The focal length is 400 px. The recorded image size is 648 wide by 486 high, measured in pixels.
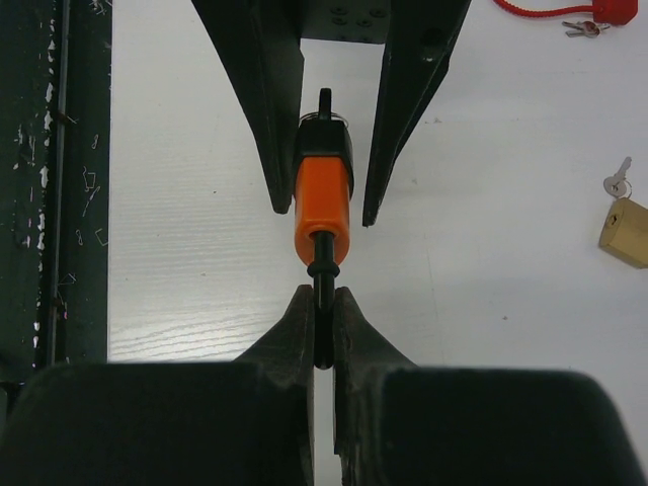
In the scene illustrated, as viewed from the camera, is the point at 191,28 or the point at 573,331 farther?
the point at 191,28

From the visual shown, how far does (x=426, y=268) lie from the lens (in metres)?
0.31

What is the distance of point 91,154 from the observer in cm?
31.7

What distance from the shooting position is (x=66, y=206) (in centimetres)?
30.6

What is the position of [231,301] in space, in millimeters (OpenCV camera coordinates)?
(-70, 39, 289)

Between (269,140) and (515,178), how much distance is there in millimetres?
262

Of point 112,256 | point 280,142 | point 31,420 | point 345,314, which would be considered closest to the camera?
point 31,420

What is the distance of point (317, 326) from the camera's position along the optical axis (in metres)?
0.10

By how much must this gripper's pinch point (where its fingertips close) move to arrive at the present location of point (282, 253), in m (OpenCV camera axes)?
(-0.033, -0.014, 0.151)

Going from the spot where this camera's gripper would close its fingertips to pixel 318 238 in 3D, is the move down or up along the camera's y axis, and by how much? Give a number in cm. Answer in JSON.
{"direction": "up", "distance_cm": 2.2}

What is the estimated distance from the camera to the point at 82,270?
0.30m

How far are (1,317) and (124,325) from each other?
3.15 inches

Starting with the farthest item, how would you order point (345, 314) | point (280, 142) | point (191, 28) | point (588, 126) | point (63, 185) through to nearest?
point (588, 126)
point (191, 28)
point (63, 185)
point (280, 142)
point (345, 314)

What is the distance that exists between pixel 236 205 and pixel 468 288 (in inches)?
7.54

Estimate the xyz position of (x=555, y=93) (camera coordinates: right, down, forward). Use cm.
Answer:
(20.9, -14.2, 36.0)

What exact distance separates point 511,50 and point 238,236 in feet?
1.00

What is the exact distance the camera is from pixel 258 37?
12.1 cm

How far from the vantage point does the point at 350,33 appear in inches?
6.45

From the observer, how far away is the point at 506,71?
0.36 meters

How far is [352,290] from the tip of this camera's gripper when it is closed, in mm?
152

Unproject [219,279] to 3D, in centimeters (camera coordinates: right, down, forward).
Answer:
(-8.0, 2.4, 29.1)

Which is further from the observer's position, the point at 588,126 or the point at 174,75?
the point at 588,126

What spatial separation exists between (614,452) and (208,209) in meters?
0.30

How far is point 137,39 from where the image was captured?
326mm

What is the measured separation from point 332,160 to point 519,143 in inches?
10.70

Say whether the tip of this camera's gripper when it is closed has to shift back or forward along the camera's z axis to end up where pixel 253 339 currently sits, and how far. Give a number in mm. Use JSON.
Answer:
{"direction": "forward", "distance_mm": 135}
